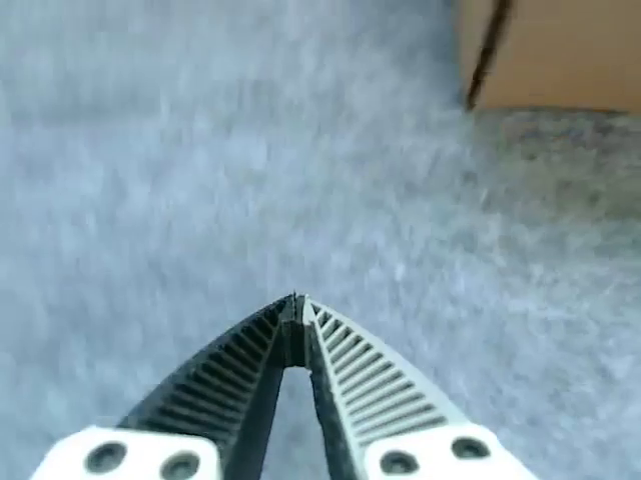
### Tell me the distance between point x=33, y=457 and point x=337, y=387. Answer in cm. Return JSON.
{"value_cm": 10.6}

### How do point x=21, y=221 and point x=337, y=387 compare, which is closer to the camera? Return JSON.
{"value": "point x=337, y=387"}

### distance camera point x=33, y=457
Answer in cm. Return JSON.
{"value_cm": 13.4}

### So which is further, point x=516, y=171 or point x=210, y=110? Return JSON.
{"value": "point x=210, y=110"}

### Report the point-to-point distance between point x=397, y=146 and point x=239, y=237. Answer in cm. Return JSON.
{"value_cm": 6.1}

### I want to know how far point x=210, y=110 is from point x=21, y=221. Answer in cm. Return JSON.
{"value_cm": 7.8}

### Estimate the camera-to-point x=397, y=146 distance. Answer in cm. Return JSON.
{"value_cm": 15.4}

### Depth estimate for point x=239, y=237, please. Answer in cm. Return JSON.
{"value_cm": 14.9}

